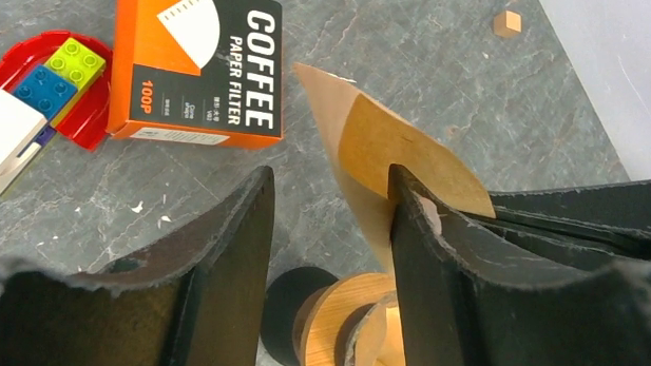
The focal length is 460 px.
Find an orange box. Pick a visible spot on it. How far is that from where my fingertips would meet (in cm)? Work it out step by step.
Where the fingertips would meet: at (329, 176), depth ≈ 14.9 cm
Orange box: at (195, 71), depth ≈ 36.7 cm
Forward = object depth - fingertip depth = 36.7 - 14.9 = 21.8 cm
Right of the fingertips ≈ -11.1 cm
Down from the fingertips ≈ -5.8 cm
Distance = √(forward² + right² + down²) = √(21.8² + (-11.1)² + (-5.8)²) = 25.1 cm
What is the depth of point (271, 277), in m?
0.429
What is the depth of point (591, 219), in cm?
12.4
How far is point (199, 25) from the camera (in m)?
0.379
